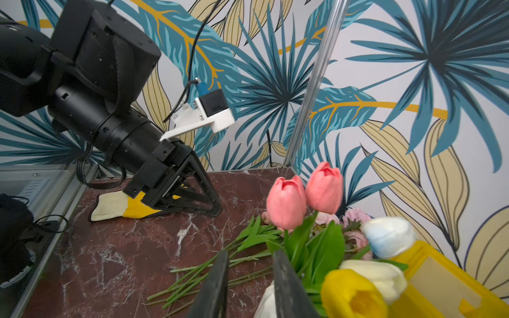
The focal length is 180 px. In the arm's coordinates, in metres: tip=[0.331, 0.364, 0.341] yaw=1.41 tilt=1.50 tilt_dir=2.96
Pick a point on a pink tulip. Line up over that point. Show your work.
Pink tulip: at (324, 189)
Where the gripper would land: below the picture
Gap right in the picture: about 0.069 m
Gap up in the picture: about 0.072 m
Picture right, in the arm's axes = (cos(yaw), sin(yaw)) = (cos(1.41), sin(1.41)) = (0.160, 0.987)
Picture up, in the arm's axes = (-sin(yaw), cos(yaw)) = (-0.987, 0.160)
Move = gap right * picture right + gap up * picture up = 0.069 * (0.160, 0.987) + 0.072 * (-0.987, 0.160) = (-0.060, 0.080) m
New position = tip + move = (0.331, 0.364) + (-0.060, 0.080) = (0.271, 0.444) m
Length of the move = sqrt((-0.060)^2 + 0.080^2) = 0.100 m
Lined up already (within 0.02 m)? 0.100 >= 0.02, so no
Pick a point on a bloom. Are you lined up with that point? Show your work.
Bloom: at (354, 214)
Where the gripper would land: below the picture
Gap right in the picture: about 0.297 m
Gap up in the picture: about 0.251 m
Picture right, in the arm's axes = (cos(yaw), sin(yaw)) = (cos(1.41), sin(1.41)) = (0.160, 0.987)
Picture up, in the arm's axes = (-sin(yaw), cos(yaw)) = (-0.987, 0.160)
Move = gap right * picture right + gap up * picture up = 0.297 * (0.160, 0.987) + 0.251 * (-0.987, 0.160) = (-0.200, 0.333) m
New position = tip + move = (0.331, 0.364) + (-0.200, 0.333) = (0.131, 0.697) m
Length of the move = sqrt((-0.200)^2 + 0.333^2) = 0.388 m
Lined up (within 0.02 m)? 0.388 >= 0.02, so no
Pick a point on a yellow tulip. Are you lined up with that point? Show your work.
Yellow tulip: at (352, 298)
Where the gripper would land: below the picture
Gap right in the picture: about 0.069 m
Gap up in the picture: about -0.002 m
Picture right, in the arm's axes = (cos(yaw), sin(yaw)) = (cos(1.41), sin(1.41)) = (0.160, 0.987)
Picture up, in the arm's axes = (-sin(yaw), cos(yaw)) = (-0.987, 0.160)
Move = gap right * picture right + gap up * picture up = 0.069 * (0.160, 0.987) + (-0.002) * (-0.987, 0.160) = (0.013, 0.068) m
New position = tip + move = (0.331, 0.364) + (0.013, 0.068) = (0.344, 0.432) m
Length of the move = sqrt(0.013^2 + 0.068^2) = 0.069 m
Lined up (within 0.02 m)? 0.069 >= 0.02, so no
